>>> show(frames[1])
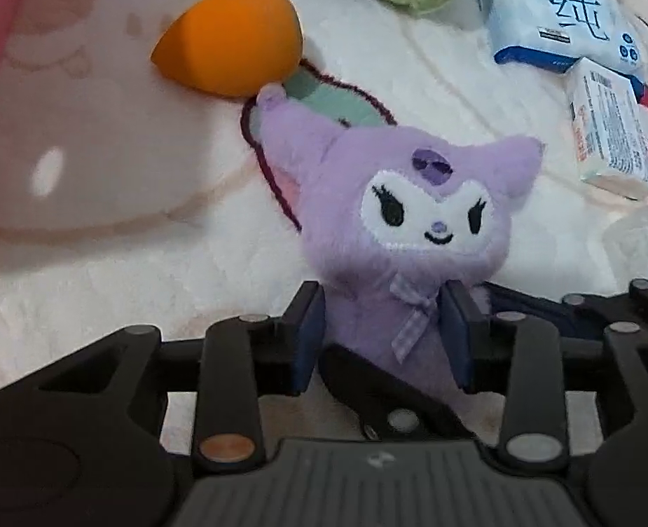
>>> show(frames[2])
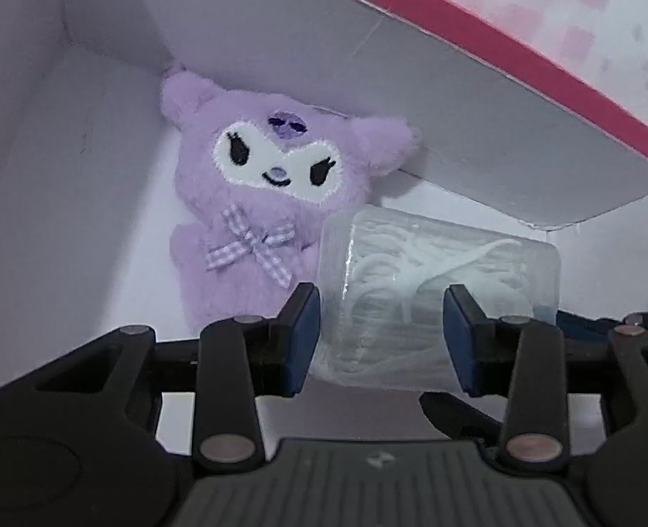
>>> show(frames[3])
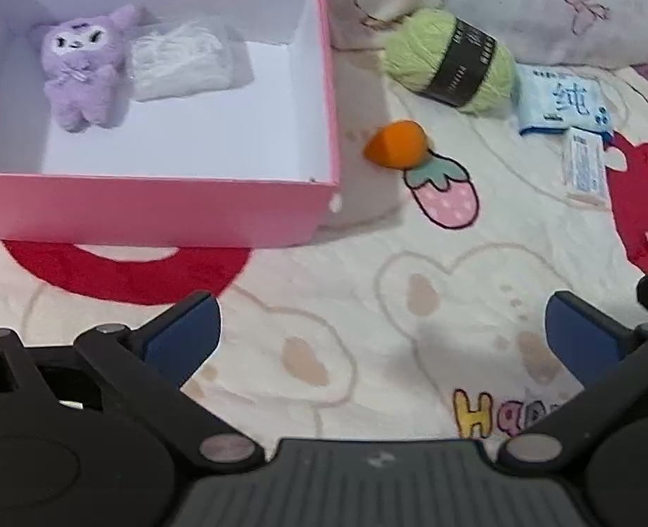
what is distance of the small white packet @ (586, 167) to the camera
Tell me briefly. The depth is 0.463 metres.
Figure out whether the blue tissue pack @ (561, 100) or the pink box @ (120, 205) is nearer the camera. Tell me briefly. The pink box is closer.
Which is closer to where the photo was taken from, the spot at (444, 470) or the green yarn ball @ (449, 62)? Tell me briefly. The spot at (444, 470), I think.
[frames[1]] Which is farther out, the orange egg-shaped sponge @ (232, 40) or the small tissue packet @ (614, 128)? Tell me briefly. The small tissue packet.
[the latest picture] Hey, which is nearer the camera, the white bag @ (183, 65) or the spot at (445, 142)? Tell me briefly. The white bag @ (183, 65) is nearer.
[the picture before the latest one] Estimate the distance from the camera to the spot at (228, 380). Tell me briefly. 0.085 metres, roughly.
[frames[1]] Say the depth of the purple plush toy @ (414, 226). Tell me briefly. Its depth is about 0.156 metres.
